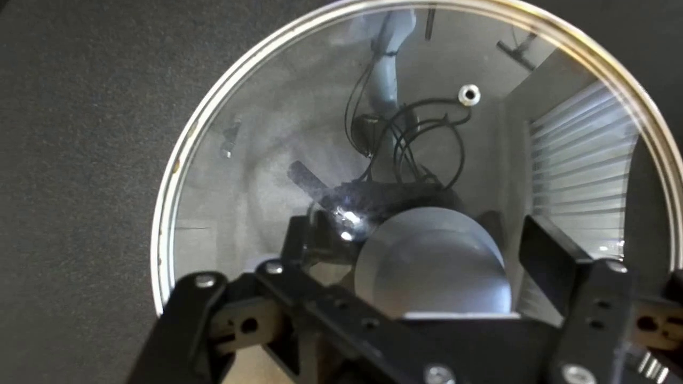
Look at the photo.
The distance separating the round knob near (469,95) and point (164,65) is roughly 15.4 centimeters.
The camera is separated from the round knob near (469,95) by 19.6 centimeters.
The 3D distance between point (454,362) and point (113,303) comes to 19.6 centimeters.
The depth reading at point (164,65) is 19.7 centimeters.
